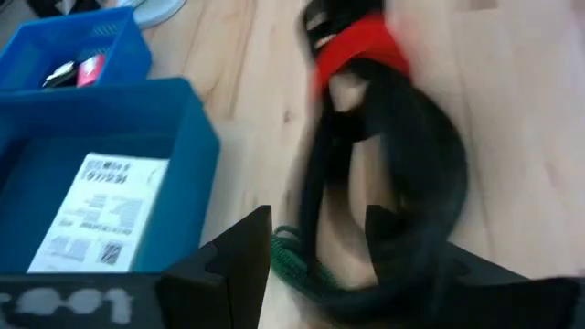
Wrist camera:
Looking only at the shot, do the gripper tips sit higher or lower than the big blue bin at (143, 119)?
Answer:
Lower
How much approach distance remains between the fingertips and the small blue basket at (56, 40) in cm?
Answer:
26.9 cm
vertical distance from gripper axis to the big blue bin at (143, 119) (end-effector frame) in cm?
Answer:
Up: 0.5 cm
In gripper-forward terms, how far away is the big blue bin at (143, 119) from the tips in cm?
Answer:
16.9 cm
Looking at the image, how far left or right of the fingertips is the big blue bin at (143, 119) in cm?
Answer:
Left: 14.8 cm
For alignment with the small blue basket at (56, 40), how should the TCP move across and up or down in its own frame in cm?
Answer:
Left: 28.5 cm and up: 7.7 cm
